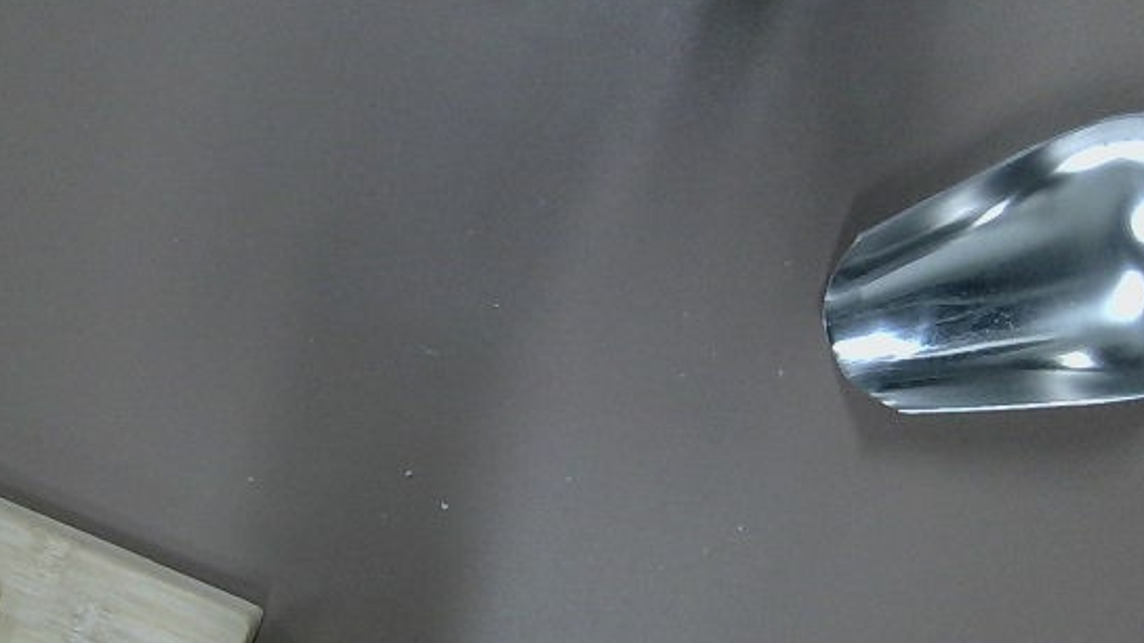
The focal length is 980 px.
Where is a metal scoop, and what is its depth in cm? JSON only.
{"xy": [1014, 291], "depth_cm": 35.7}
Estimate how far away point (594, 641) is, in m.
0.406
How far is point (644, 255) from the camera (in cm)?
39.9
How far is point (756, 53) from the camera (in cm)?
39.3
